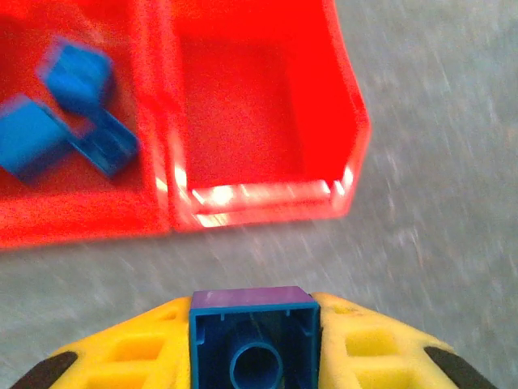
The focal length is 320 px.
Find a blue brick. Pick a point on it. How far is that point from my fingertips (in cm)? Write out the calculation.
Where the fingertips would meet: pixel (259, 313), depth ~ 9.4 cm
Blue brick: pixel (78, 80), depth ~ 19.8 cm
Ahead = object depth - fingertip depth = 19.8 - 9.4 = 10.4 cm
Right of the fingertips ~ -11.2 cm
Down from the fingertips ~ -10.6 cm
Total distance = sqrt(ahead**2 + right**2 + down**2) = sqrt(10.4**2 + (-11.2)**2 + (-10.6)**2) = 18.6 cm
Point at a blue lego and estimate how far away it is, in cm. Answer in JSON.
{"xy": [35, 137], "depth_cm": 18.8}
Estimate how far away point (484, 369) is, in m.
0.243
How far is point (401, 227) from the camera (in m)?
0.265
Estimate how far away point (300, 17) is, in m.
0.240
